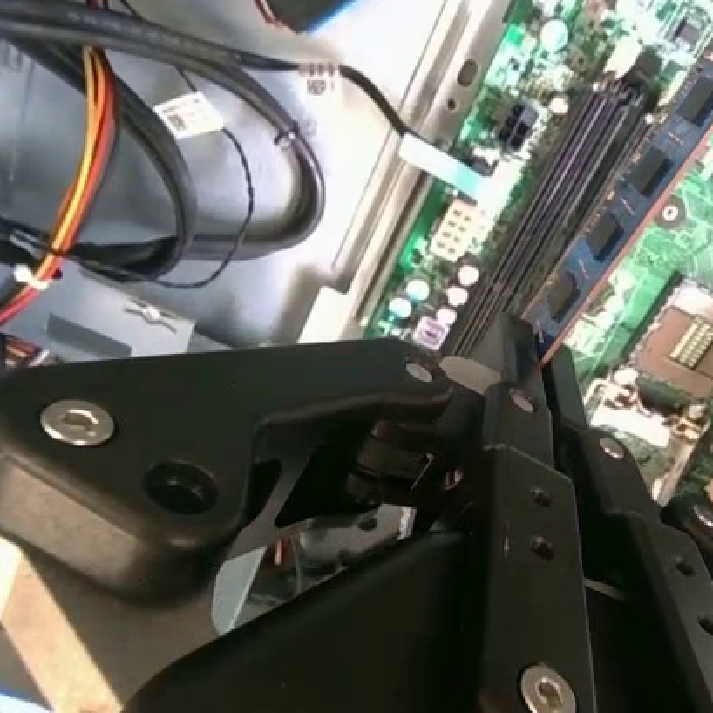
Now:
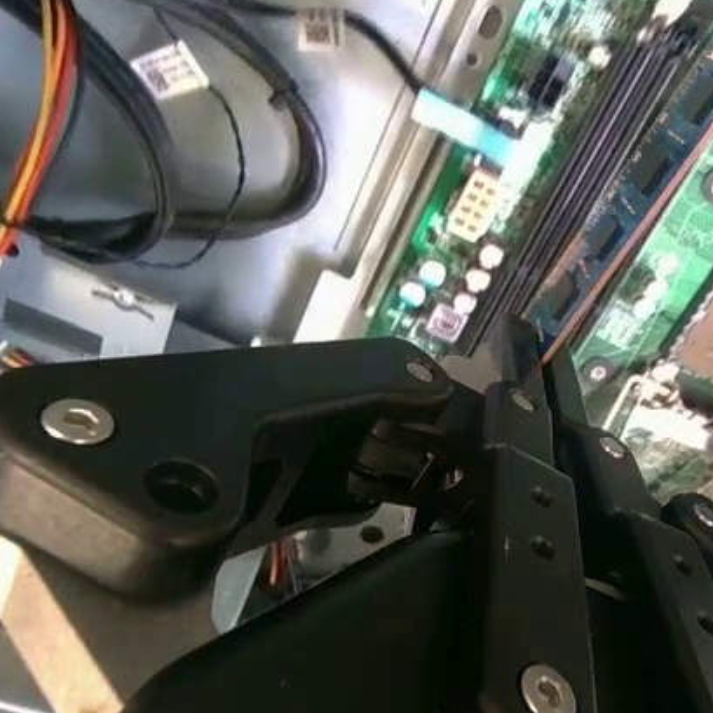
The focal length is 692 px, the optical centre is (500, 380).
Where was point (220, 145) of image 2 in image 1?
[231, 178]
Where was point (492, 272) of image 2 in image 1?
[470, 289]
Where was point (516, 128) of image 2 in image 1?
[489, 164]
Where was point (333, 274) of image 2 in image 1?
[331, 290]
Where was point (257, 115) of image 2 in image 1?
[264, 152]
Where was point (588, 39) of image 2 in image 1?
[550, 89]
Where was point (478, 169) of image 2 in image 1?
[456, 200]
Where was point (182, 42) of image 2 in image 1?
[200, 93]
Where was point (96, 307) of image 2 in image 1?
[127, 322]
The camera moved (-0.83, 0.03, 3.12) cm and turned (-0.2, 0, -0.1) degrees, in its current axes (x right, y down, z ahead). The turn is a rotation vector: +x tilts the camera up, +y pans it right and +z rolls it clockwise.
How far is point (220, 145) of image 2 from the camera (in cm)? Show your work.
In image 1: (231, 178)
Lens distortion: small
Corrected for the turn = (231, 178) rotated by (0.2, 0, 0.1) degrees = (231, 175)
Parallax in y = 175 - 145 = 30 px
Pixels from centre = 175 - 380 = -205 px
Depth = (focal length · move down - pixels from centre · move ahead) / parallax = (692 · 0.03 - (-205) · 3.12) / 30 = (20.76 - (-639.6)) / 30 = 660.36 / 30 = 22.0 cm
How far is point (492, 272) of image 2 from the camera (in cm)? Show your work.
In image 1: (470, 289)
Lens distortion: small
Corrected for the turn = (470, 289) rotated by (0.2, 0, 0.1) degrees = (470, 286)
Parallax in x = 470 - 492 = -22 px
Pixels from centre = 470 - 500 = -30 px
Depth = (focal length · move right - pixels from centre · move ahead) / parallax = (692 · (-0.83) - (-30) · 3.12) / (-22) = (-574.36 - (-93.6)) / (-22) = -480.76 / (-22) = 21.9 cm
